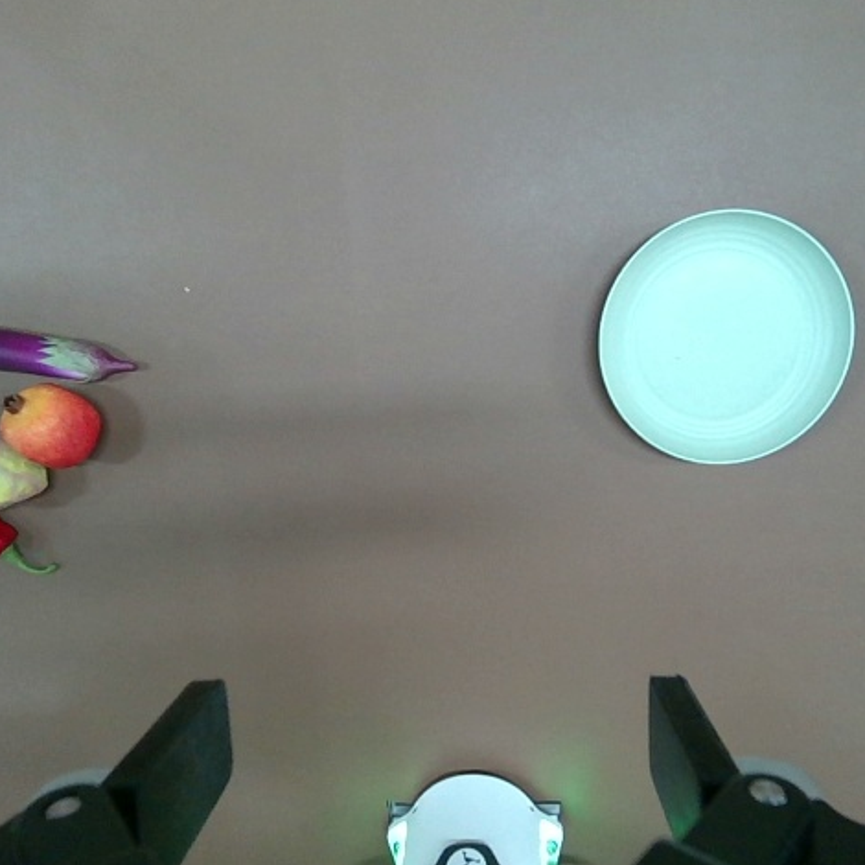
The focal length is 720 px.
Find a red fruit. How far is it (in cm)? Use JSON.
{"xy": [50, 424], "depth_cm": 63.0}
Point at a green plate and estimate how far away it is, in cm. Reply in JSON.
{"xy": [726, 345], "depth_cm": 64.3}
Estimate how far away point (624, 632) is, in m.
0.712
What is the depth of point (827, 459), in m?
0.665
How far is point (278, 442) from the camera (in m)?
0.686
